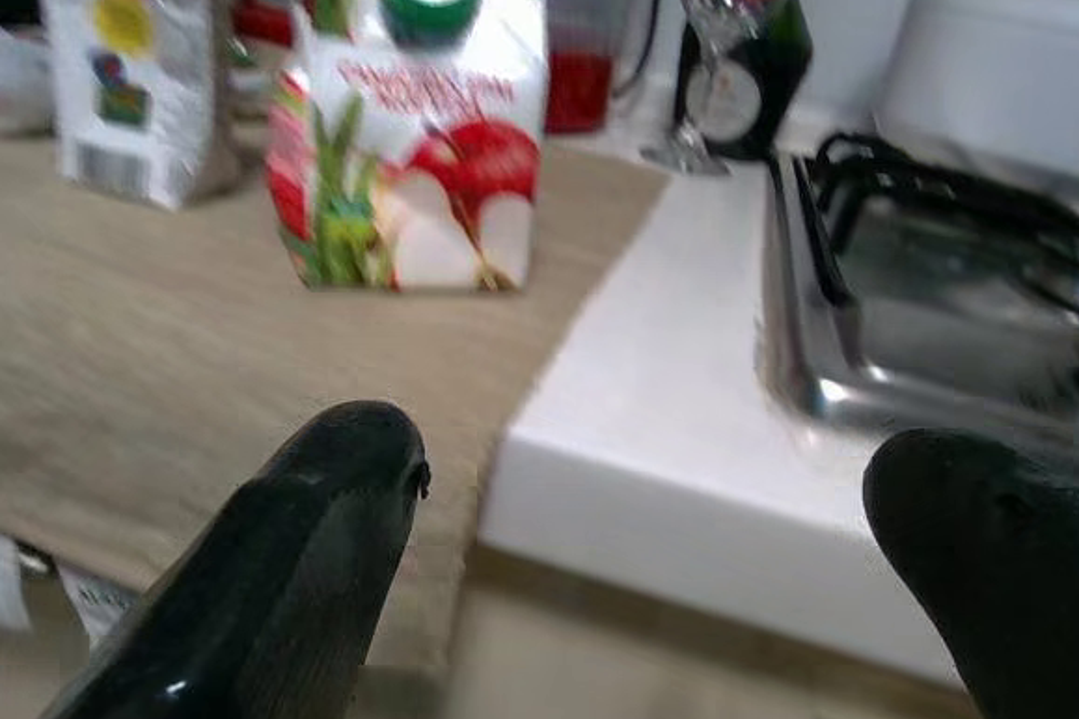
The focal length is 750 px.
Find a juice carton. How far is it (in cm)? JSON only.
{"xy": [422, 157], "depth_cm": 21.2}
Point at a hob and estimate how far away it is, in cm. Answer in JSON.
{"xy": [1009, 267], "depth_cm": 35.2}
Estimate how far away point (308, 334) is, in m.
0.191
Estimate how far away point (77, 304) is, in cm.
18.4
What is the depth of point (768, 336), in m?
0.253
